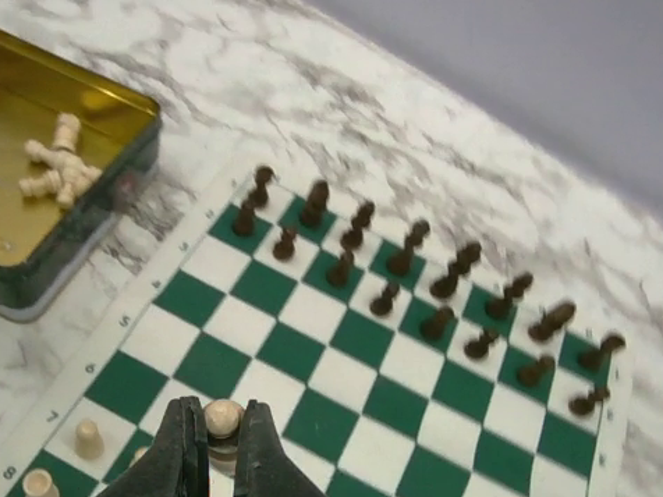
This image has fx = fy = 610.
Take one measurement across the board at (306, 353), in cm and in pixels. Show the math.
Physical size ~ 37.2 cm
Edges: (92, 336), (632, 381)
Size in pixels = sqrt((632 - 92)**2 + (381 - 336)**2) = 542 px
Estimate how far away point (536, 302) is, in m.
0.449
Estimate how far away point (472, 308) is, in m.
0.433
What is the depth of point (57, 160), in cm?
41.5
